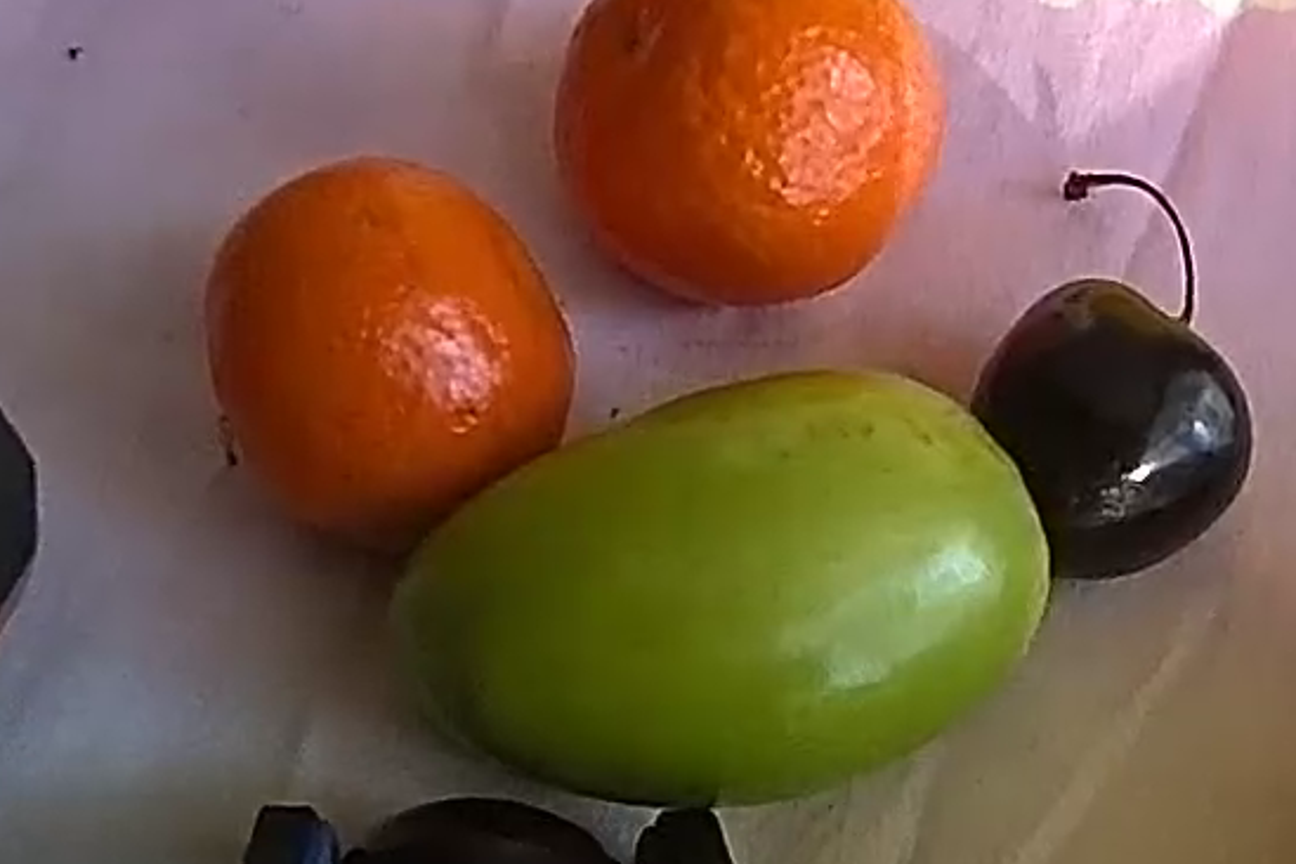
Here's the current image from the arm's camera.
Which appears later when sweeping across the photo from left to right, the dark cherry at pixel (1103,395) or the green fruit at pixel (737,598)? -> the dark cherry
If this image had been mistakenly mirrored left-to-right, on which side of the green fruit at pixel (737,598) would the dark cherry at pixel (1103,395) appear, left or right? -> left
